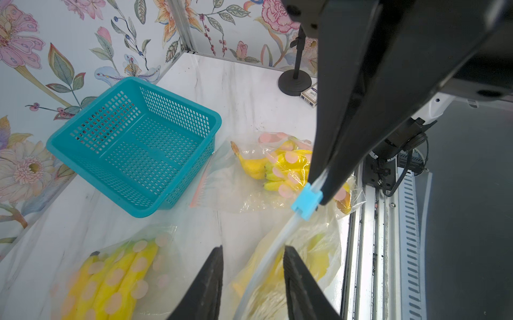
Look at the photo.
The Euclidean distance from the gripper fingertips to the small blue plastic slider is 4.1 cm.
